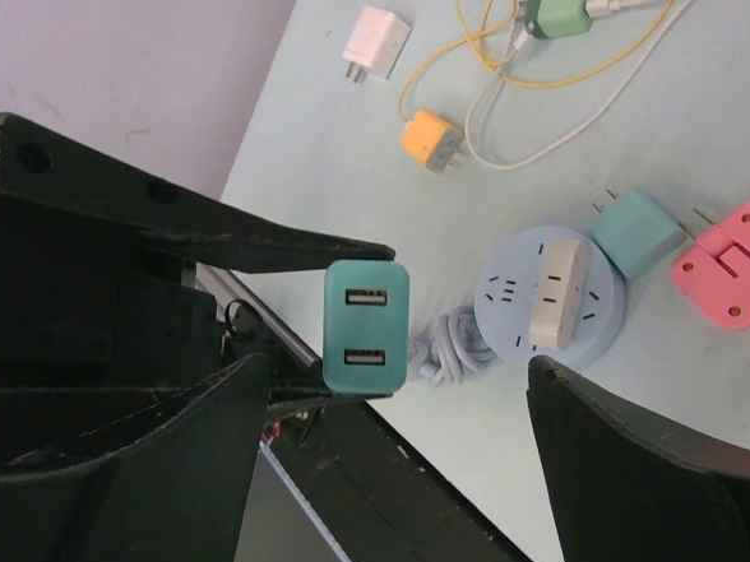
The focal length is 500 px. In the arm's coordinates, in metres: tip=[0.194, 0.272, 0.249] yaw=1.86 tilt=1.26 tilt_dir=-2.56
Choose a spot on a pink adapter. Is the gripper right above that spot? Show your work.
Pink adapter: at (740, 273)
Where the gripper would land: (404, 366)
Offset right in the picture ≈ 0.067 m
Offset up in the picture ≈ 0.067 m
Picture right, in the arm's axes = (cos(yaw), sin(yaw)) = (cos(1.86), sin(1.86)) = (-0.285, 0.958)
Picture up, in the arm's axes = (-sin(yaw), cos(yaw)) = (-0.958, -0.285)
Move = offset right × picture right + offset up × picture up = 0.067 × (-0.285, 0.958) + 0.067 × (-0.958, -0.285) = (-0.083, 0.045) m
Goal = tip + move = (0.194, 0.272) + (-0.083, 0.045) = (0.111, 0.317) m
Length of the move = √((-0.083)² + 0.045²) = 0.094 m
Lined up (within 0.02 m)? 0.094 ≥ 0.02, so no
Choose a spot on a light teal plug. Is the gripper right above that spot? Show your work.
Light teal plug: at (634, 232)
Where the gripper would land: (404, 366)
Offset right in the picture ≈ 0.018 m
Offset up in the picture ≈ 0.101 m
Picture right, in the arm's axes = (cos(yaw), sin(yaw)) = (cos(1.86), sin(1.86)) = (-0.285, 0.958)
Picture up, in the arm's axes = (-sin(yaw), cos(yaw)) = (-0.958, -0.285)
Move = offset right × picture right + offset up × picture up = 0.018 × (-0.285, 0.958) + 0.101 × (-0.958, -0.285) = (-0.102, -0.012) m
Goal = tip + move = (0.194, 0.272) + (-0.102, -0.012) = (0.092, 0.260) m
Length of the move = √((-0.102)² + (-0.012)²) = 0.103 m
Lined up (within 0.02 m)? 0.103 ≥ 0.02, so no
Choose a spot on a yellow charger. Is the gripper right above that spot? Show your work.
Yellow charger: at (430, 139)
Where the gripper would land: (404, 366)
Offset right in the picture ≈ -0.134 m, ignoring height (the point only appears right of the landing spot because of the viewpoint)
Offset up in the picture ≈ 0.228 m
Picture right, in the arm's axes = (cos(yaw), sin(yaw)) = (cos(1.86), sin(1.86)) = (-0.285, 0.958)
Picture up, in the arm's axes = (-sin(yaw), cos(yaw)) = (-0.958, -0.285)
Move = offset right × picture right + offset up × picture up = -0.134 × (-0.285, 0.958) + 0.228 × (-0.958, -0.285) = (-0.180, -0.193) m
Goal = tip + move = (0.194, 0.272) + (-0.180, -0.193) = (0.014, 0.079) m
Length of the move = √((-0.180)² + (-0.193)²) = 0.264 m
Lined up (within 0.02 m)? 0.264 ≥ 0.02, so no
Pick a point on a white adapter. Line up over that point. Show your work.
White adapter: at (379, 35)
Where the gripper would land: (404, 366)
Offset right in the picture ≈ -0.186 m
Offset up in the picture ≈ 0.363 m
Picture right, in the arm's axes = (cos(yaw), sin(yaw)) = (cos(1.86), sin(1.86)) = (-0.285, 0.958)
Picture up, in the arm's axes = (-sin(yaw), cos(yaw)) = (-0.958, -0.285)
Move = offset right × picture right + offset up × picture up = -0.186 × (-0.285, 0.958) + 0.363 × (-0.958, -0.285) = (-0.295, -0.282) m
Goal = tip + move = (0.194, 0.272) + (-0.295, -0.282) = (-0.101, -0.010) m
Length of the move = √((-0.295)² + (-0.282)²) = 0.408 m
Lined up before moving (within 0.02 m)? 0.408 ≥ 0.02, so no
